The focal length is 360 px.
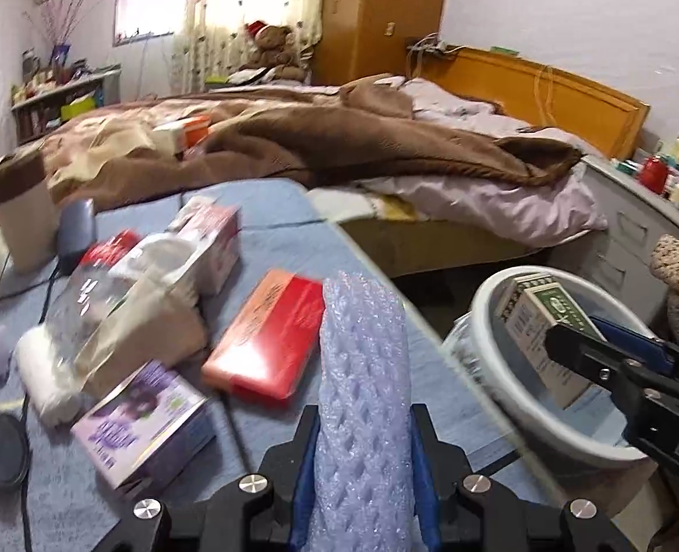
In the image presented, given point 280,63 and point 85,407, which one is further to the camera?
point 280,63

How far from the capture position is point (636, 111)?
0.822m

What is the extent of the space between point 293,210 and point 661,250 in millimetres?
715

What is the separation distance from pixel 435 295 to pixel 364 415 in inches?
41.76

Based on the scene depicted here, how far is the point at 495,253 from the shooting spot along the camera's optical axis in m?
0.858

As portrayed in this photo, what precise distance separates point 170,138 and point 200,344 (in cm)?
68.9

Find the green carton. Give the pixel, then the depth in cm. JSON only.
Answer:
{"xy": [537, 324], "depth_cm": 15.9}

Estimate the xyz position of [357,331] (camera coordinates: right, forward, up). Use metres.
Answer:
(0.006, 0.118, -0.019)

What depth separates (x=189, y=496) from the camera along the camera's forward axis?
0.156 m

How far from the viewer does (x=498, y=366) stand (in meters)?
0.241

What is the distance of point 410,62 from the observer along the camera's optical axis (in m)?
1.825

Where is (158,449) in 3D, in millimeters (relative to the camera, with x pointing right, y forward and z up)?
(-91, 146, -81)

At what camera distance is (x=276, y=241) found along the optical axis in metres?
0.362

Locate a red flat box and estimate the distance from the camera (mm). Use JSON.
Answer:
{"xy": [269, 348], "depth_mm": 226}

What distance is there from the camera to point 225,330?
23.4 centimetres

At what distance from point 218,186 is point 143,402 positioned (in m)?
0.365

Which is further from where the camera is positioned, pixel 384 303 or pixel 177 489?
pixel 177 489

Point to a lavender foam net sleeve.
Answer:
[363,424]

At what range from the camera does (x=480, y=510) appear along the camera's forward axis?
0.197 ft

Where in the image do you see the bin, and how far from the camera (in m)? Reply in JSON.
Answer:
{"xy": [531, 424], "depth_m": 0.206}

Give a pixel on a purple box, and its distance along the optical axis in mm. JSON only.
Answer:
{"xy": [147, 429], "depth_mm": 152}

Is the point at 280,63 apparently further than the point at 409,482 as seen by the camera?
Yes

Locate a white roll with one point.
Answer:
[42,383]
